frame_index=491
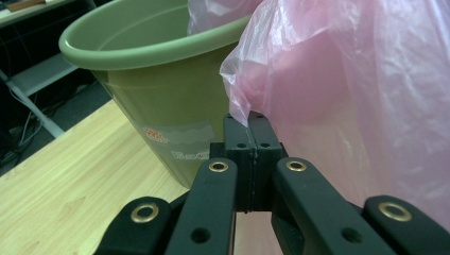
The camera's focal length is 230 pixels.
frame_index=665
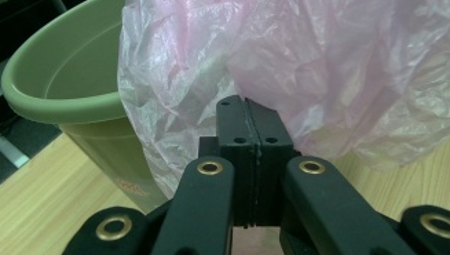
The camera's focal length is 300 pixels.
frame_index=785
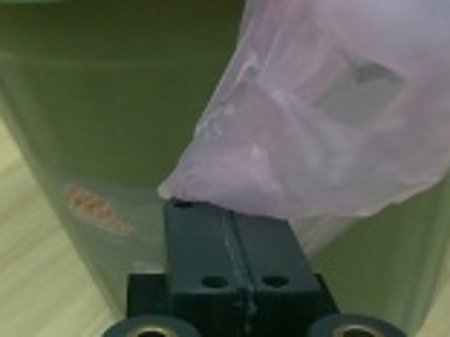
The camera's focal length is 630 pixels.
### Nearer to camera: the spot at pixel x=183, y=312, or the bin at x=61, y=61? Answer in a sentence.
The spot at pixel x=183, y=312 is the nearer one.

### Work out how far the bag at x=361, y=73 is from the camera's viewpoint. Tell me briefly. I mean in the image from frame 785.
Maybe 11.1 centimetres.

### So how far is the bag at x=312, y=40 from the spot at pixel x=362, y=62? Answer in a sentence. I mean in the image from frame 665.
That's roughly 2.0 centimetres.

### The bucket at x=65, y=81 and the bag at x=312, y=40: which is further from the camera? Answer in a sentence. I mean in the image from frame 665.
The bucket lies farther out.

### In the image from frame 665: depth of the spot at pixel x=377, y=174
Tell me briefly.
Roughly 29.8 centimetres from the viewpoint.

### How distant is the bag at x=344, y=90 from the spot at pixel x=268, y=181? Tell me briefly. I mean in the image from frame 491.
Around 8.0 centimetres.

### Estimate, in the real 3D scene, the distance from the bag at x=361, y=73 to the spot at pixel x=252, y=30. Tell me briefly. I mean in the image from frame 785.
About 2.1 centimetres apart.

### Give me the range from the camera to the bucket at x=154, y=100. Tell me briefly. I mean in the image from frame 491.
17.4 centimetres or so.

